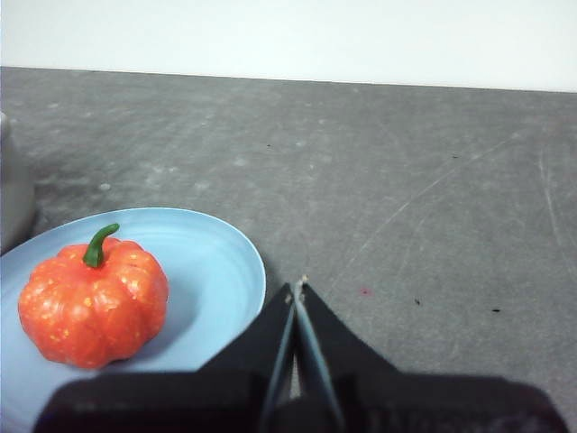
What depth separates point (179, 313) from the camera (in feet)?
0.923

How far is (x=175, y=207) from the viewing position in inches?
15.64

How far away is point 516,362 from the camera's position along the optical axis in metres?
0.249

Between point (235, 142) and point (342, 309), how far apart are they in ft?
1.005

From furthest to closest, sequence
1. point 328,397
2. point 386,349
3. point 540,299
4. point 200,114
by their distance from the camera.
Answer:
point 200,114 > point 540,299 > point 386,349 > point 328,397

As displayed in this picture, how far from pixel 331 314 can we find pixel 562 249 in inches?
12.19

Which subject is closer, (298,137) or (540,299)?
(540,299)

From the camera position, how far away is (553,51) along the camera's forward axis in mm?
647

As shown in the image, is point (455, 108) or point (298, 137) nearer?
point (298, 137)

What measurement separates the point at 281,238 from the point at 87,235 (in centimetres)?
15.9

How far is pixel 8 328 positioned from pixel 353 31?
63.8 cm

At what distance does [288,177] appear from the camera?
445 millimetres

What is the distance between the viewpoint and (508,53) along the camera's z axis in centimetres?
66.1

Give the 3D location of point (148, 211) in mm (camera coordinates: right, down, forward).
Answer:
(-126, -3, 348)

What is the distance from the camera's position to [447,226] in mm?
363

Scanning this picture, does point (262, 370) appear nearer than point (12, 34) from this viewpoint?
Yes

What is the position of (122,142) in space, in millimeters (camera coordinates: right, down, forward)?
(-222, -92, 521)

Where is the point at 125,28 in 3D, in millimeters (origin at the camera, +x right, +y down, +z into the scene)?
(-314, -346, 755)

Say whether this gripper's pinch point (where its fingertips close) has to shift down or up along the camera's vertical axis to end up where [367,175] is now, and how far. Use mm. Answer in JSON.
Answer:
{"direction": "up", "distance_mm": 69}

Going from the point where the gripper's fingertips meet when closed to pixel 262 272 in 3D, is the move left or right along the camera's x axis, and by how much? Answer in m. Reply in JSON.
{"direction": "left", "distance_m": 0.023}

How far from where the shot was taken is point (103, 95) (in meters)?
0.679

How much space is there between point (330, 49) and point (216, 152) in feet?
1.118

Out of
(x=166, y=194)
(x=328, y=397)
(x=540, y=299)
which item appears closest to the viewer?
(x=328, y=397)

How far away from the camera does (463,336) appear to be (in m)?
0.265

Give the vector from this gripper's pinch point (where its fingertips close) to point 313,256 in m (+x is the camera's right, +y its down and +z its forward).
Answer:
(0.015, 0.008, 0.200)

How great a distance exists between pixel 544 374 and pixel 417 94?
52.4 cm

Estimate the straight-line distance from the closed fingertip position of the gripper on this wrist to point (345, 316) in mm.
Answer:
157
